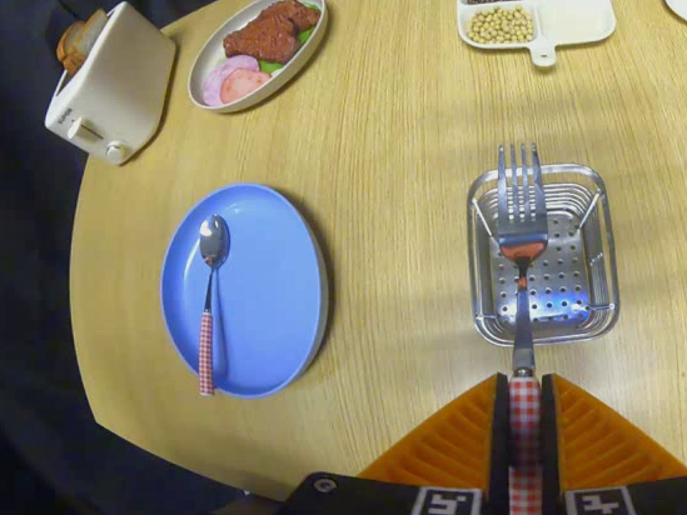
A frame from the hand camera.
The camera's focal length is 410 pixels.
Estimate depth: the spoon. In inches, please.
15.5
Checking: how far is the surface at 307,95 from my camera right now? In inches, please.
16.0
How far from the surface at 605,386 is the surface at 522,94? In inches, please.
11.1
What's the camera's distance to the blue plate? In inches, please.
14.7
